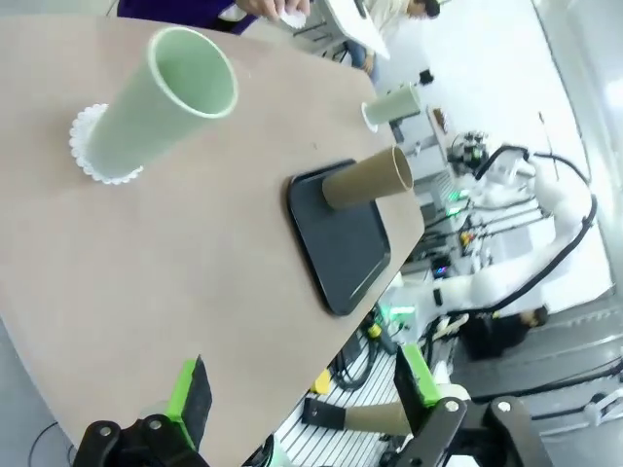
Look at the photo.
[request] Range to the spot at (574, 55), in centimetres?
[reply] About 248.5 cm
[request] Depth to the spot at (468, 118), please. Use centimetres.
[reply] About 310.8 cm
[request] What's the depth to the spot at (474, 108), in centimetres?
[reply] About 304.8 cm
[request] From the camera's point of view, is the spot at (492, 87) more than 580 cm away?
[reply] No
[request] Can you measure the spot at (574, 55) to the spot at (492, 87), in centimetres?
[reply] About 109.3 cm
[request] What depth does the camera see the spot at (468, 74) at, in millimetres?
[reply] About 2951 mm
